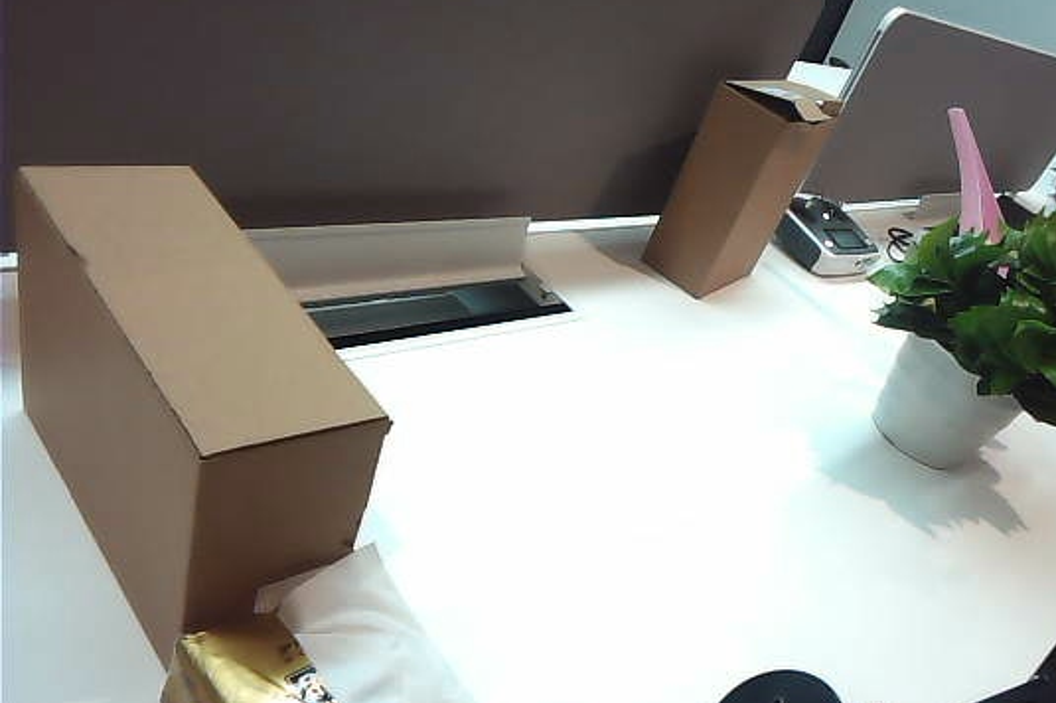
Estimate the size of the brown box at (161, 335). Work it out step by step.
True span ≈ 25.8 cm
Opposite edges: (68, 165), (294, 576)
Apparent span = √((294 - 68)² + (576 - 165)²) = 469 px
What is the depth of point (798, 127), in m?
1.011
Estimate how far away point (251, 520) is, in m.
0.426
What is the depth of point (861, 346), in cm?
121.3
